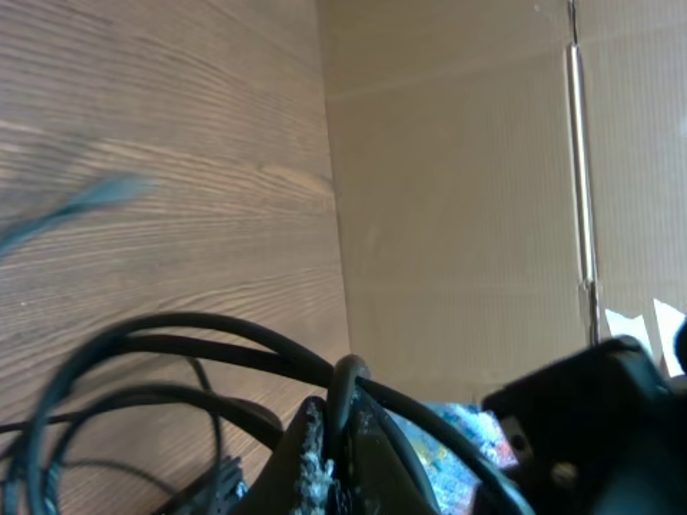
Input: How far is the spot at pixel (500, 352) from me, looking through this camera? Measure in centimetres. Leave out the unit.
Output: 82.4
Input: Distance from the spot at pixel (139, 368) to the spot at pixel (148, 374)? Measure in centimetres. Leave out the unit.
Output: 1.2
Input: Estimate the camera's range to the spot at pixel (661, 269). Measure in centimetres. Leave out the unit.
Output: 71.7
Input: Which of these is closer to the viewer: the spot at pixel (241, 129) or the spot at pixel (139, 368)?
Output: spot at pixel (139, 368)
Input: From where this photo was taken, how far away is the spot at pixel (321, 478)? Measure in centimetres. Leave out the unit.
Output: 6.4
